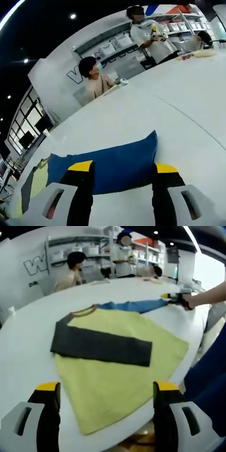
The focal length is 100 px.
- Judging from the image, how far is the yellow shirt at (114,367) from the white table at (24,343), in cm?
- Around 37.2 cm
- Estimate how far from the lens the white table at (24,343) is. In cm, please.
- Around 29.2 cm
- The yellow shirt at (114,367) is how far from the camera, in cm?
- Around 23.1 cm
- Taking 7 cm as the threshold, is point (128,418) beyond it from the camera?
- Yes
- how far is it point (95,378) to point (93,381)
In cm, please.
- Around 1.0 cm
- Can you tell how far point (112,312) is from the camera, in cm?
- Around 43.2 cm
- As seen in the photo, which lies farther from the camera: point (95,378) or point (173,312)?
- Point (173,312)
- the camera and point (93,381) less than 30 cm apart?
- Yes
